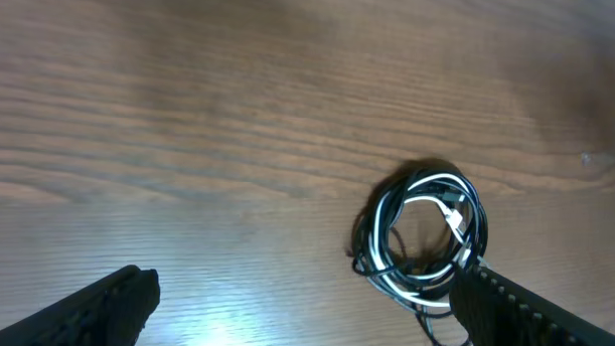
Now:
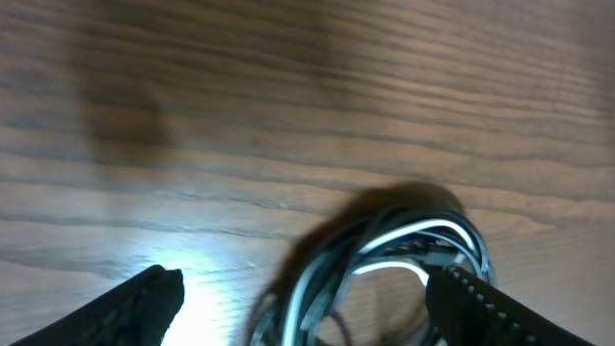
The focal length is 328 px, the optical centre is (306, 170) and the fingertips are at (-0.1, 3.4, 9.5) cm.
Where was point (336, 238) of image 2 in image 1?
[393, 184]
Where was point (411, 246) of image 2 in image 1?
[434, 189]
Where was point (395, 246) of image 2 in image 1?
[425, 187]
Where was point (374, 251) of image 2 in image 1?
[415, 188]
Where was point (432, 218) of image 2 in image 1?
[442, 173]
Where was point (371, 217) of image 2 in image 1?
[411, 174]
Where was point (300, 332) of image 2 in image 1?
[381, 228]
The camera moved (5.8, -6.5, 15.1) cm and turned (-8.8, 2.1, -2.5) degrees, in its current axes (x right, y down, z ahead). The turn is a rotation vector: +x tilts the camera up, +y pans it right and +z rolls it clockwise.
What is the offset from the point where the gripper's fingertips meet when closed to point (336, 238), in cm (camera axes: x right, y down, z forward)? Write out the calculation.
Match in image 1: (393, 184)
Lens distortion: small
Corrected for the turn = (393, 184) rotated by (8.8, -2.1, 2.5) degrees = (381, 137)
Disparity in y = 137 - 238 = -101 px
Pixels from centre = 137 - 170 = -33 px
Depth = (focal length · move down - pixels from centre · move ahead) / disparity = (328 · (-6.5) - (-33) · 15.1) / (-101) = (-2132 - (-498.3)) / (-101) = -1633.7 / (-101) = 16.2 cm
Right of the camera = (x - centre x) · depth / focal length = (336 - 306) · 16.2 / 328 = 1.5 cm
Down from the camera = (y - centre y) · depth / focal length = (238 - 170) · 16.2 / 328 = 3.4 cm
Offset = (right, down, depth) - fingertips = (1.5, 3.4, 16.2) - (-0.1, 3.4, 9.5) = (1.6, 0.0, 6.7) cm
Between the fingers? no
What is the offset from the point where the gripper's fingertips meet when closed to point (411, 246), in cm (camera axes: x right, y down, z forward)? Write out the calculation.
Match in image 1: (434, 189)
Lens distortion: small
Corrected for the turn = (434, 189) rotated by (8.8, -2.1, 2.5) degrees = (421, 144)
Disparity in y = 144 - 246 = -102 px
Pixels from centre = 144 - 170 = -26 px
Depth = (focal length · move down - pixels from centre · move ahead) / disparity = (328 · (-6.5) - (-26) · 15.1) / (-102) = (-2132 - (-392.6)) / (-102) = -1739.4 / (-102) = 17.1 cm
Right of the camera = (x - centre x) · depth / focal length = (411 - 306) · 17.1 / 328 = 5.5 cm
Down from the camera = (y - centre y) · depth / focal length = (246 - 170) · 17.1 / 328 = 4.0 cm
Offset = (right, down, depth) - fingertips = (5.5, 4.0, 17.1) - (-0.1, 3.4, 9.5) = (5.6, 0.6, 7.6) cm
Between the fingers? no
